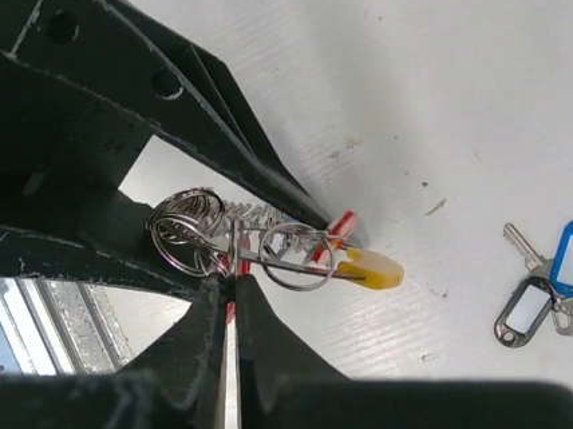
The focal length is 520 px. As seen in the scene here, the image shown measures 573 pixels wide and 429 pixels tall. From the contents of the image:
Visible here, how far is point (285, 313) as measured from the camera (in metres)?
0.355

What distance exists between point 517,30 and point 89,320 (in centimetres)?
34.7

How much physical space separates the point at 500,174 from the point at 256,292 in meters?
0.260

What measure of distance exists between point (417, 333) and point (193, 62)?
0.244 metres

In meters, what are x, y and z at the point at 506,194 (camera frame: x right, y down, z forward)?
(0.137, -0.012, 0.340)

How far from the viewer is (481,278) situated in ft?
1.125

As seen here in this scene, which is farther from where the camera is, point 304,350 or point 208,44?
point 208,44

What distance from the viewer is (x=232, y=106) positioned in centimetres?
18.8

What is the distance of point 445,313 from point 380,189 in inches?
3.55

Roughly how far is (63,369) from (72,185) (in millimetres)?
262

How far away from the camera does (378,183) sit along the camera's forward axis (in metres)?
0.346

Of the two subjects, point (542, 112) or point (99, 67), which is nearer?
point (99, 67)

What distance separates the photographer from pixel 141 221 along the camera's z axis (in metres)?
0.177

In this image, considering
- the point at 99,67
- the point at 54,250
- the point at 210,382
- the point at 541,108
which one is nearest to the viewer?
the point at 210,382

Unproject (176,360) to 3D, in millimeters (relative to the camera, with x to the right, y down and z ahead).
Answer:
(-18, 24, 83)

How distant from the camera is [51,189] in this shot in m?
0.158

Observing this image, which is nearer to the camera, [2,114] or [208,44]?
[2,114]

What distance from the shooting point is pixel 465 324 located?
344 millimetres

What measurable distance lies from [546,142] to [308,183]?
149 millimetres

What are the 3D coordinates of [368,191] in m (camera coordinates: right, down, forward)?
(0.053, -0.015, 0.347)

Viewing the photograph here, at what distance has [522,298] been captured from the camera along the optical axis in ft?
1.103

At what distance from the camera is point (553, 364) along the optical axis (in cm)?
34.0

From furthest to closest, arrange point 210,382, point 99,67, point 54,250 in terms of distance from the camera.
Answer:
point 54,250 → point 99,67 → point 210,382
